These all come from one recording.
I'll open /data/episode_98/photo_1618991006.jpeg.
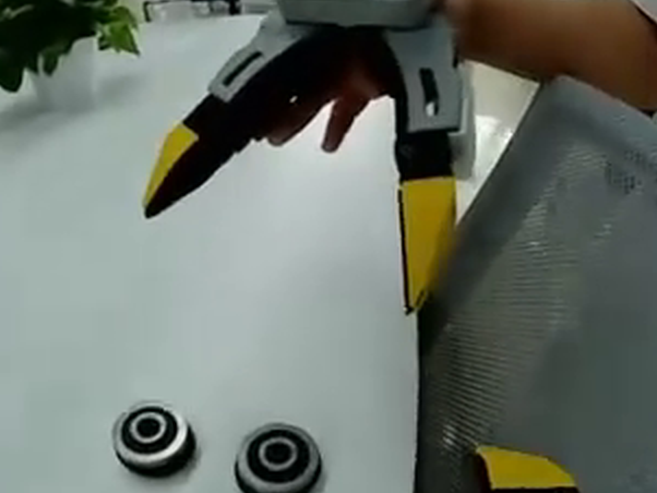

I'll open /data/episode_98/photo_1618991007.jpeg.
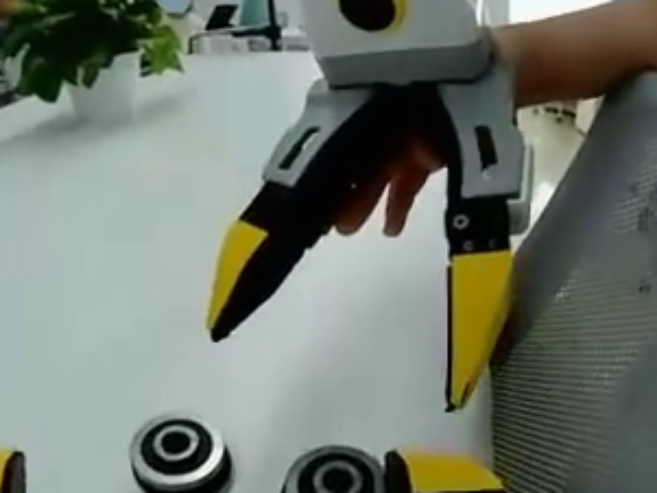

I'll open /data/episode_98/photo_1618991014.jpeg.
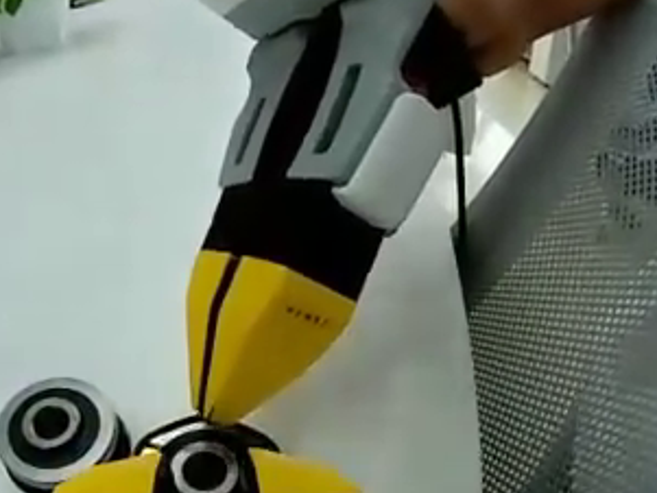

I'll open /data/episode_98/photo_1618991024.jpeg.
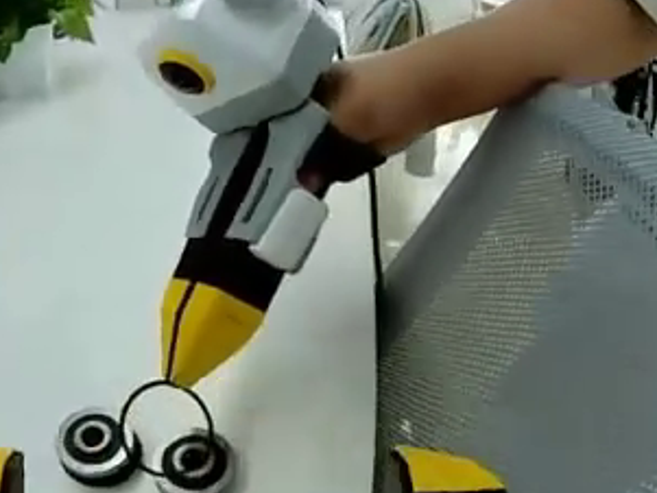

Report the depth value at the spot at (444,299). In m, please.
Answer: 0.297
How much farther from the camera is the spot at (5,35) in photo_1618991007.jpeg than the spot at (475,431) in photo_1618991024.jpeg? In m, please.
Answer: 0.370
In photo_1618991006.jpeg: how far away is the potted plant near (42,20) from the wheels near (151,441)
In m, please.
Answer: 0.751
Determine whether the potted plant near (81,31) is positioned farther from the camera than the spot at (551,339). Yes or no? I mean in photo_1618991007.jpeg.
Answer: yes
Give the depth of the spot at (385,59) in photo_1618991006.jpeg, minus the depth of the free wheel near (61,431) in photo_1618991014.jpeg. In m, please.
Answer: 0.096
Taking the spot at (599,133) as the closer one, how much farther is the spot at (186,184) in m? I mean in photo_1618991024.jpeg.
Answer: 0.227
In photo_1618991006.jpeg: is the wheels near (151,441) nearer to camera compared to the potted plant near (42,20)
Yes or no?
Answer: yes
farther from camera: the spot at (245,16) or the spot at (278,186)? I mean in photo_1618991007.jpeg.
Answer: spot at (245,16)
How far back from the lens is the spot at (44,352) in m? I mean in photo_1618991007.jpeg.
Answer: 0.244
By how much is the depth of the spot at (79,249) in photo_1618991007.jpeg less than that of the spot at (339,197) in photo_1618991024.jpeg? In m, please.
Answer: 0.092
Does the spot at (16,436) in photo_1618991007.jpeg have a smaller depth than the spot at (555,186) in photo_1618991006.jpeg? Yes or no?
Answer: yes
